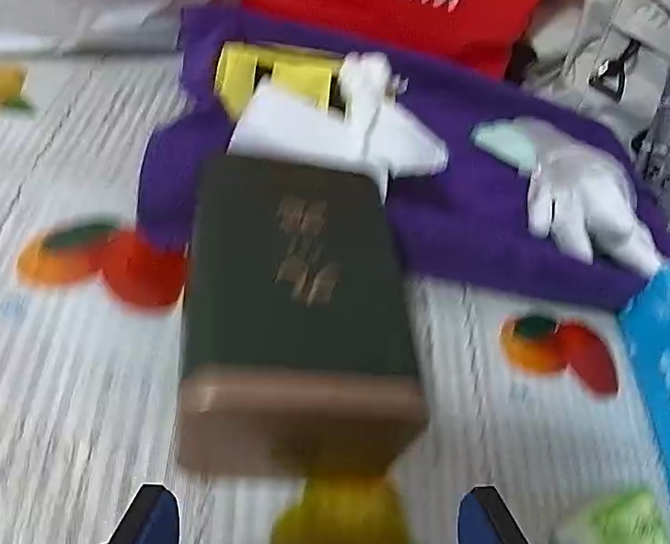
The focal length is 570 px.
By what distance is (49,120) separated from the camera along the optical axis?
0.311 m

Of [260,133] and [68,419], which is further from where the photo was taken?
[260,133]

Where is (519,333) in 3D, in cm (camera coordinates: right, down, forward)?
(10.1, 3.2, 29.8)

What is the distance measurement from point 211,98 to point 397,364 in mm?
187

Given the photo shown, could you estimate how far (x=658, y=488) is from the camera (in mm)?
256

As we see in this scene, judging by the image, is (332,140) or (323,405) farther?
(332,140)

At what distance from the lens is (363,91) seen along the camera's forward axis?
31.3 centimetres

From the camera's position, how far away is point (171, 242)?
0.264 metres

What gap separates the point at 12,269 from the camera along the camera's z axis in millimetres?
235

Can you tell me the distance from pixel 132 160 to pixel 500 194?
0.779 feet

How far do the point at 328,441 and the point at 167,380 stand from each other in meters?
0.079

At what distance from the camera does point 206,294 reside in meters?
0.181

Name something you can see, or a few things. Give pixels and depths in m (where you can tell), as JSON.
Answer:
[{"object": "white glove", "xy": [591, 202], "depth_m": 0.336}, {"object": "purple cloth", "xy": [476, 192], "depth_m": 0.369}, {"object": "yellow pack", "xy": [278, 77]}, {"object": "white cloth", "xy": [384, 137], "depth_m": 0.299}, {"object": "dark green box", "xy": [296, 294], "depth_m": 0.188}, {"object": "grey pouch", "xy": [595, 36], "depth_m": 0.438}]

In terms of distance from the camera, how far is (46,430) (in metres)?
0.191

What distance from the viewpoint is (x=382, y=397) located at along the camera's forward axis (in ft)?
0.564

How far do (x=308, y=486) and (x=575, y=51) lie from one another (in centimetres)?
43.3

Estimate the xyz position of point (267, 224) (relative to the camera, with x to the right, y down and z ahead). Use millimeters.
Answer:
(-25, -18, 207)

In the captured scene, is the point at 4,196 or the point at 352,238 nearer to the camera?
the point at 352,238
